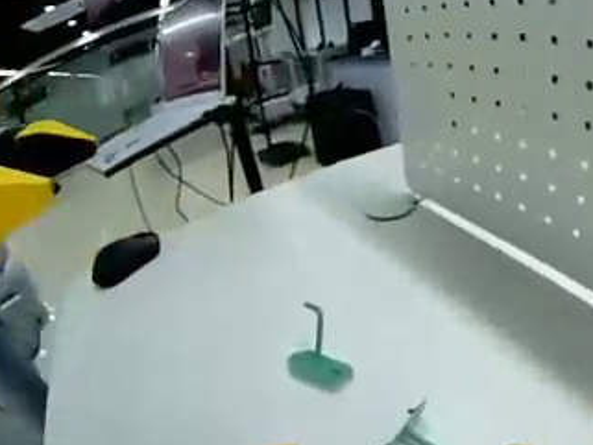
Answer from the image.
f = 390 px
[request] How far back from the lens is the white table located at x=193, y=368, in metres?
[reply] Its depth is about 0.272 metres.
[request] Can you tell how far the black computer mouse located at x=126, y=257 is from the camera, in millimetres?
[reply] It's roughly 432 millimetres from the lens.
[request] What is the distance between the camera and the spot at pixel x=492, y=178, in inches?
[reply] The spot at pixel x=492, y=178 sits about 11.0 inches away.
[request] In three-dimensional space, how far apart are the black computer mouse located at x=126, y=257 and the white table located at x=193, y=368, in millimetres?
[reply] Straight line: 213 millimetres.
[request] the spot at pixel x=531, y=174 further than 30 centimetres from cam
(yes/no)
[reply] no
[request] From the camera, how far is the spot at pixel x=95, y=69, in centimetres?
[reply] 513.7 centimetres, roughly.
